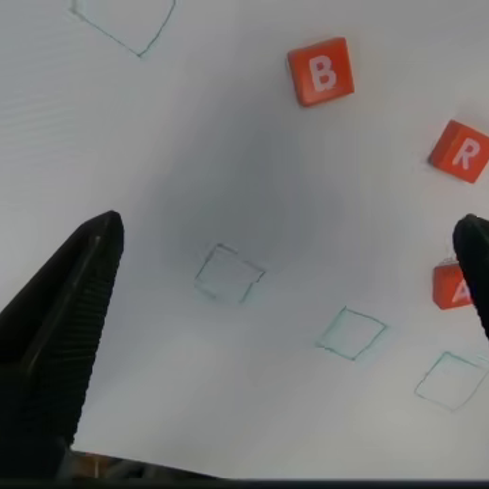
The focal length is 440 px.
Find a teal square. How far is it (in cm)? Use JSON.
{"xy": [355, 332], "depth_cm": 34.2}
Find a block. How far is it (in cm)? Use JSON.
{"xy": [321, 69], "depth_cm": 23.6}
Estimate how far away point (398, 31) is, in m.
0.25
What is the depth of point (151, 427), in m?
0.36
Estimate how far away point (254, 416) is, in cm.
36.8
